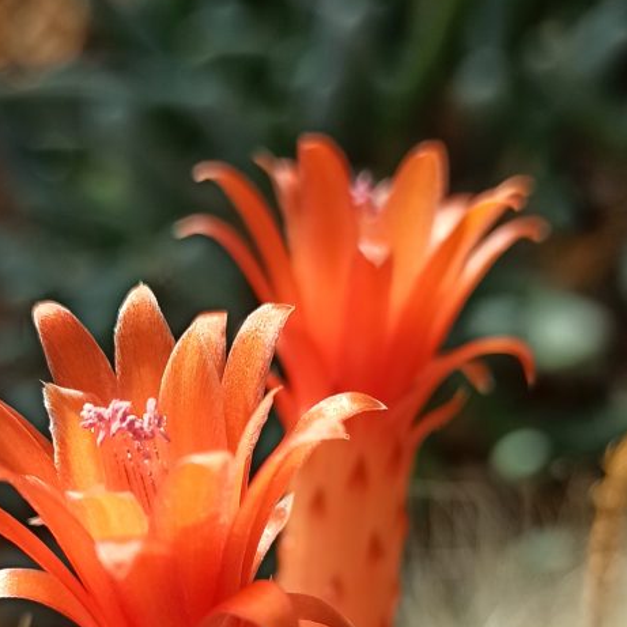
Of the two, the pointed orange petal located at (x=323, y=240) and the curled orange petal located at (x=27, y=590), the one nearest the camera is the curled orange petal.
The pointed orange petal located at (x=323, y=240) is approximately 0.2 inches in width.
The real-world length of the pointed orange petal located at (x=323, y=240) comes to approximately 0.8 inches.
